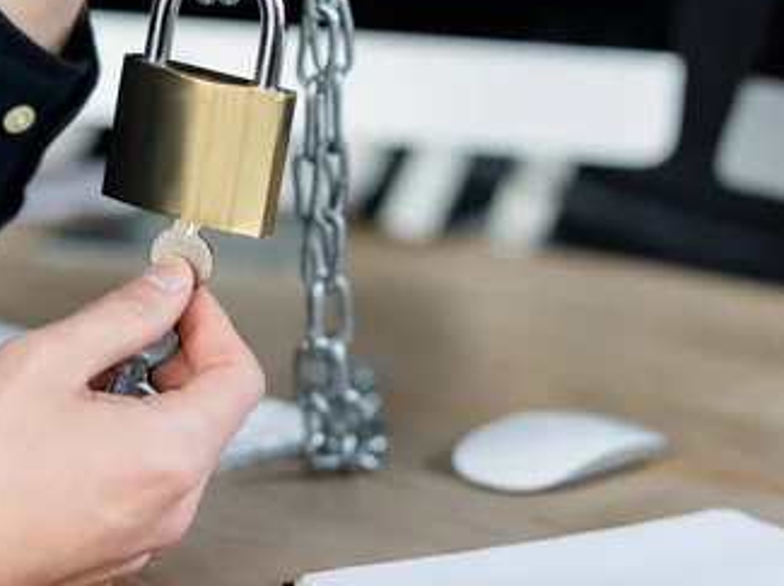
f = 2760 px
Q1. Next: the brass padlock or the computer mouse, which is closer to the camera?
A1. The brass padlock

